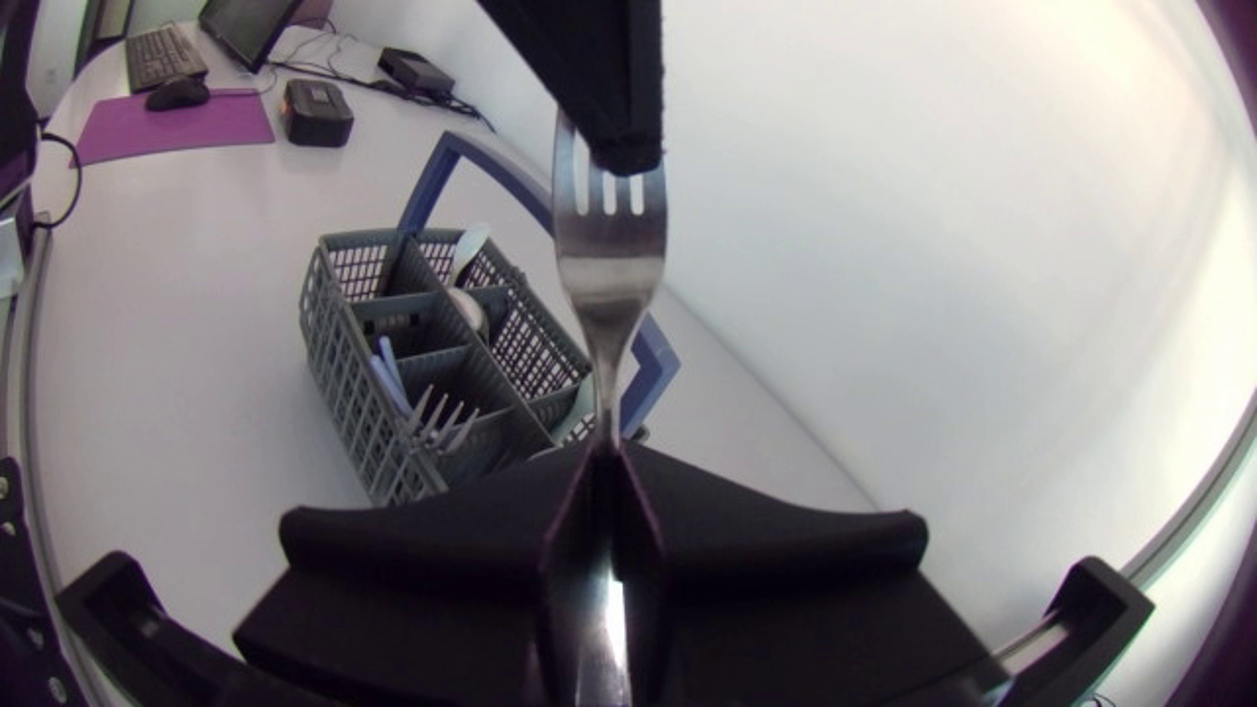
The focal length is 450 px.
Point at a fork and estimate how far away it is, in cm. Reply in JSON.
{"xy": [613, 232], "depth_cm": 9.4}
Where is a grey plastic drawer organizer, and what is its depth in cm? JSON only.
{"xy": [531, 354], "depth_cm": 34.6}
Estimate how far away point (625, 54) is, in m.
0.082
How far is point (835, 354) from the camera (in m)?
0.670
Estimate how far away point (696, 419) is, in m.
0.555
